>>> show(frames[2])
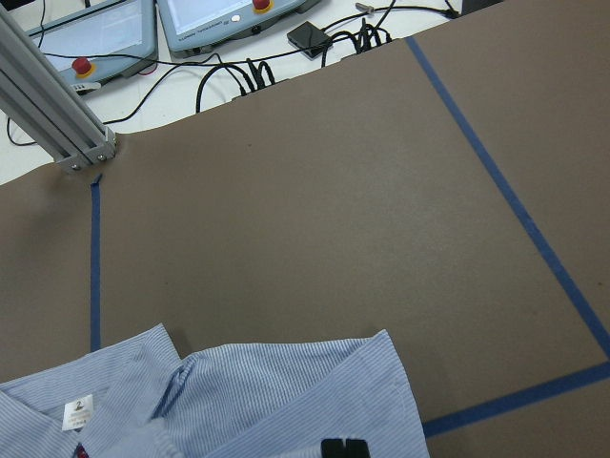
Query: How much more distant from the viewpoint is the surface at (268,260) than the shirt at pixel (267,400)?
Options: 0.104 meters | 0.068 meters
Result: 0.068 meters
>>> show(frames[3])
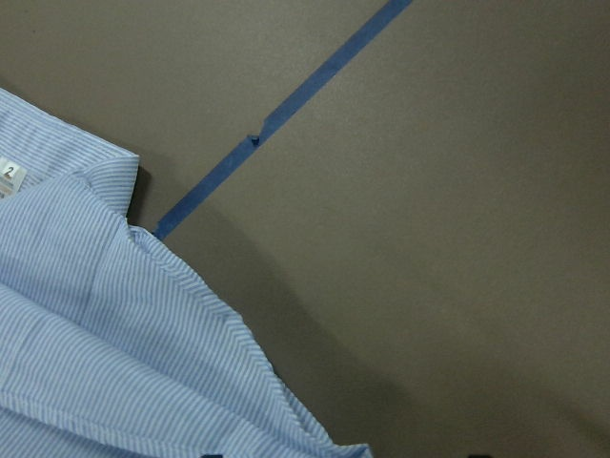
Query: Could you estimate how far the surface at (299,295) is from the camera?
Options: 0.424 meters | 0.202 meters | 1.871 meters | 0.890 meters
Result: 0.202 meters
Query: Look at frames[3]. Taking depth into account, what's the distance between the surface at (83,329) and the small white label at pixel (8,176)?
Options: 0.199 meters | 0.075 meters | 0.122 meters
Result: 0.122 meters
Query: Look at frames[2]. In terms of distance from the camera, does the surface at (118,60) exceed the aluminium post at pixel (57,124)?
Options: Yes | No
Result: Yes
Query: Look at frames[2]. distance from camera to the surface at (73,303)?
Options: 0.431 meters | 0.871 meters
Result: 0.431 meters
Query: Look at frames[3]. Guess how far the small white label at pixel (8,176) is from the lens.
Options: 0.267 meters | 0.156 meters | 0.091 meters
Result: 0.267 meters
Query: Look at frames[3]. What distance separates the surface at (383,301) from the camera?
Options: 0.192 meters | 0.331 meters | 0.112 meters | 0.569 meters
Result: 0.192 meters
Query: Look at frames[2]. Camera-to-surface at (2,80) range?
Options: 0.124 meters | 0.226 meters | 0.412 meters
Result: 0.412 meters
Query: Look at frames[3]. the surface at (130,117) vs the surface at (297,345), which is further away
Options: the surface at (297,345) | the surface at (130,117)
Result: the surface at (130,117)
